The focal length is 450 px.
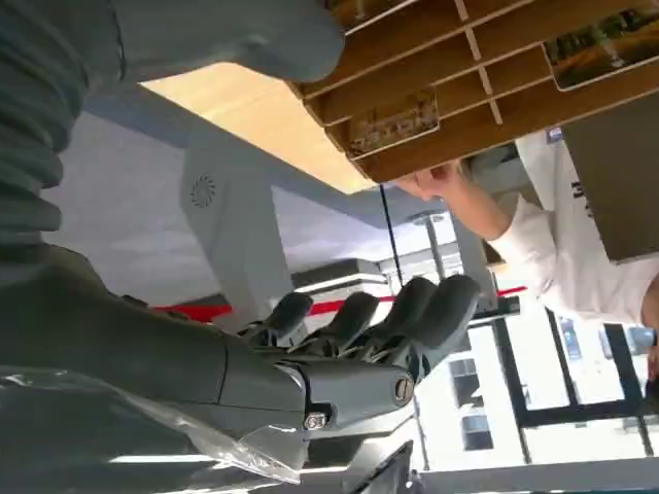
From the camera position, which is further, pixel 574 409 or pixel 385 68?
pixel 574 409

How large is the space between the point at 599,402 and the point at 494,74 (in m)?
5.088

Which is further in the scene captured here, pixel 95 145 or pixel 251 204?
pixel 95 145

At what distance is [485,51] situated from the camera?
0.241 meters

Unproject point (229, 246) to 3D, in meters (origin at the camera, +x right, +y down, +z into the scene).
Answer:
(-0.267, -0.001, 1.215)

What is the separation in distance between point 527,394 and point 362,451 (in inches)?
72.47

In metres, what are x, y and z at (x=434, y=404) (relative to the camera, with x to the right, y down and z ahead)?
(1.181, 1.782, 4.936)

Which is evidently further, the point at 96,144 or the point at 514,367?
the point at 514,367

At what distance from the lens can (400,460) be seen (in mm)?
2978

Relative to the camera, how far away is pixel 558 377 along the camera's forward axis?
4.482 metres

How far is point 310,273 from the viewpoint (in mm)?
5290

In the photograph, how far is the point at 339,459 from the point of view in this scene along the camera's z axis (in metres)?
4.655

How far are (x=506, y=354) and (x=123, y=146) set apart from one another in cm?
425.9

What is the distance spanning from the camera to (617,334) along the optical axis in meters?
4.307

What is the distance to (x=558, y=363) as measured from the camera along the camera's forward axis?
14.769 ft

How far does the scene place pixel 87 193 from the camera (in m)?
2.326

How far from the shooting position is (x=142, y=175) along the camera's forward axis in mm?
2232

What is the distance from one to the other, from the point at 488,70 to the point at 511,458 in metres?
5.191

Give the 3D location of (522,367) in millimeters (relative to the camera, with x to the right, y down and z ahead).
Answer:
(2077, 1302, 4650)

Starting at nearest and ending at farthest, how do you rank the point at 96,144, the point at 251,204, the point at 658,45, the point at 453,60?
the point at 658,45, the point at 453,60, the point at 251,204, the point at 96,144

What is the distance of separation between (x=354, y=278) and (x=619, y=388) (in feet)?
9.906

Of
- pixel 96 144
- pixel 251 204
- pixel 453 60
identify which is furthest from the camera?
pixel 96 144

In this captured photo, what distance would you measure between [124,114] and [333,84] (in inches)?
67.39
